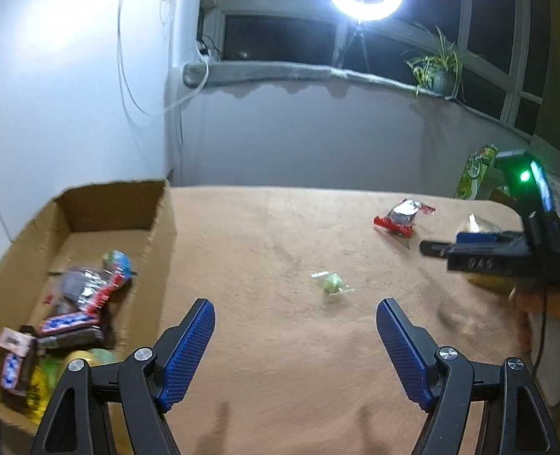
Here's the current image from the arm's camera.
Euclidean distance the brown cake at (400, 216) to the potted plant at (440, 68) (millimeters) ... 715
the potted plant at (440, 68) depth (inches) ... 23.9
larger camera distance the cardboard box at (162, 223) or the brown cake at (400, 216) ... brown cake
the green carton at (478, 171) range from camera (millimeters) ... 785
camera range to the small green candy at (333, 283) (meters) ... 0.224
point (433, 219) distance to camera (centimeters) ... 35.4
